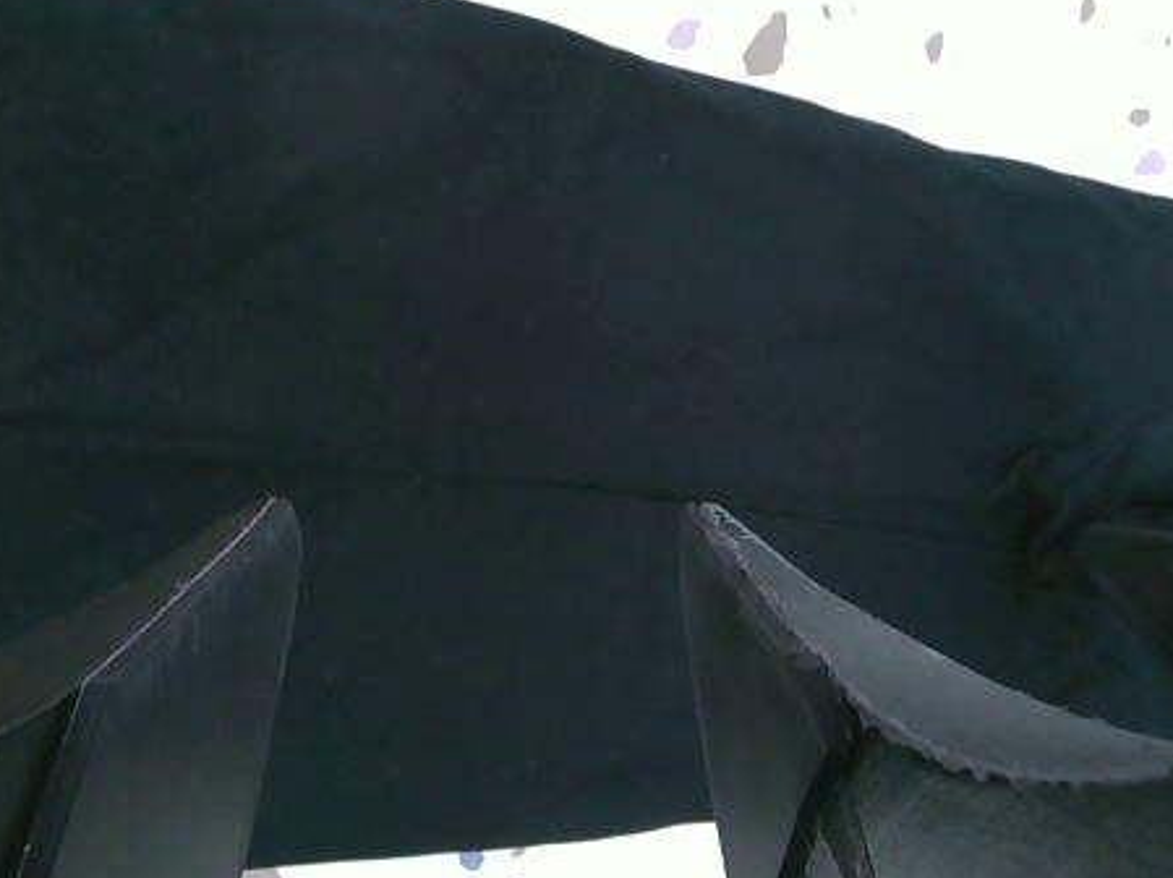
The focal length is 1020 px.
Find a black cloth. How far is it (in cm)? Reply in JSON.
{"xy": [220, 231], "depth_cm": 25.4}
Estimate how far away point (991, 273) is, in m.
0.37
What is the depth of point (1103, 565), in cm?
36.3
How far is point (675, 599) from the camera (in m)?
0.33
